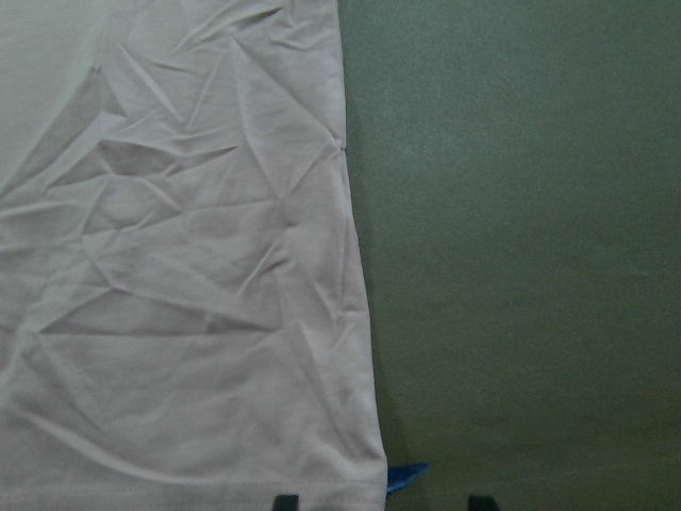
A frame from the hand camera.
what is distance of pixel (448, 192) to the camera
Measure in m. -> 0.196 m
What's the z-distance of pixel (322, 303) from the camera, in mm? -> 186 mm
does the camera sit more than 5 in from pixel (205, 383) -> Yes
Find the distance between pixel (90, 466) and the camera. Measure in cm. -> 17.8 cm
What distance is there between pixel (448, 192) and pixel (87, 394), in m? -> 0.159 m
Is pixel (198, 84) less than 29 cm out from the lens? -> Yes
